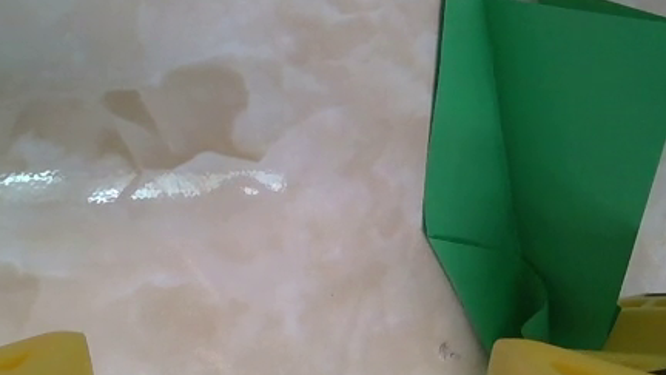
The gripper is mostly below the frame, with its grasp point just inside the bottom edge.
Question for the scene: gripper goes 0.069 m ahead in its facing direction — is the green paper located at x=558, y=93 still beyond it? Answer yes or no.
Answer: yes
how far left or right do the fingers have to go to be in line with the green paper
Use m.
Answer: 0.094 m right
